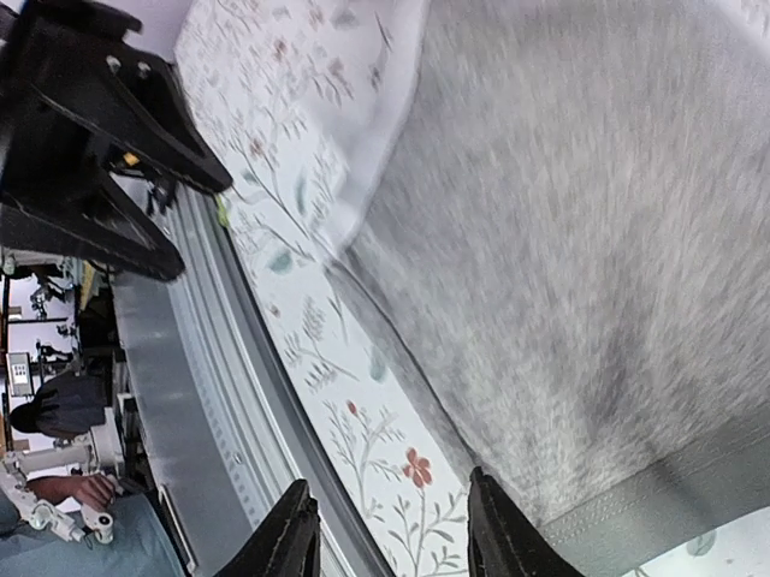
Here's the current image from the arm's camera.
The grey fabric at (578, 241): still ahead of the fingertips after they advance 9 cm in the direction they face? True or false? False.
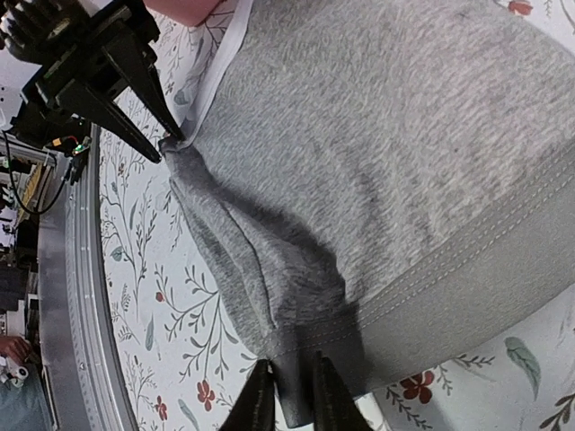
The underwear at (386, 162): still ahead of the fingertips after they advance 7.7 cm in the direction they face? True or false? False.
